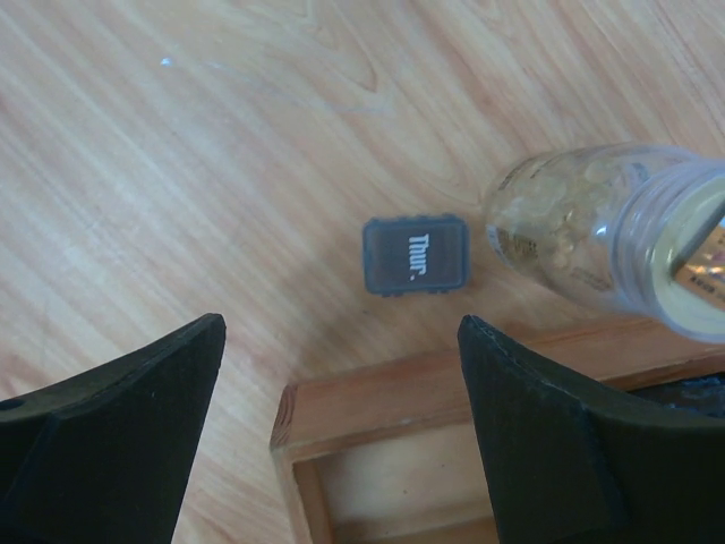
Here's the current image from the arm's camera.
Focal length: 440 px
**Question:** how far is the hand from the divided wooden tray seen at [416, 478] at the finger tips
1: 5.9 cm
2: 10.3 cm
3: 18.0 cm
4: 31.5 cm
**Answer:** 2

